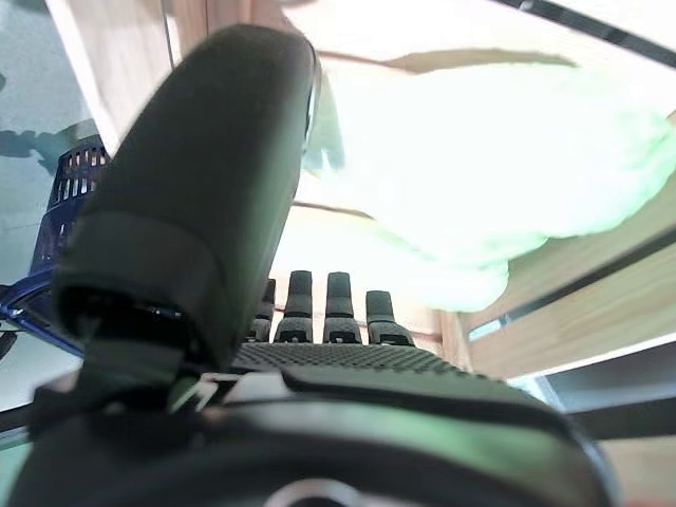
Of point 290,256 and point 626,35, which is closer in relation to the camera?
point 626,35

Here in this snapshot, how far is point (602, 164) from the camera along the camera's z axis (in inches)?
7.94

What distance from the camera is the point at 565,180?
213mm

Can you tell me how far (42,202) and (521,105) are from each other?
915 millimetres

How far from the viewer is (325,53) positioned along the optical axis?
22.1 cm

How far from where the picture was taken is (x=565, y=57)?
0.200 m

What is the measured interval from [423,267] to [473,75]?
18.9 cm

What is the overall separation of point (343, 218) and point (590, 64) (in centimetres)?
22.2

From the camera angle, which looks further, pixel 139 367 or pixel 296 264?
pixel 296 264

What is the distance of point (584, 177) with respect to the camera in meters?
0.209

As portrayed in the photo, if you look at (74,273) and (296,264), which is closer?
(74,273)

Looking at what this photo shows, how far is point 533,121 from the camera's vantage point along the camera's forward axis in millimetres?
200

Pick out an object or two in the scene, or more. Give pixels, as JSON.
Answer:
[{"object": "cabbage", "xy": [498, 180]}]

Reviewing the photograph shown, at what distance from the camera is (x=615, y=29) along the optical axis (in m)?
0.183

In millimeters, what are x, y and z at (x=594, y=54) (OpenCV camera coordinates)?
(178, -126, 196)

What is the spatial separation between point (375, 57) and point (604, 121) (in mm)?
149

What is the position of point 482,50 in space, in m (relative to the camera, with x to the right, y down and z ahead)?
(0.110, -0.131, 0.203)

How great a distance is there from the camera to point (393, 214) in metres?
0.252
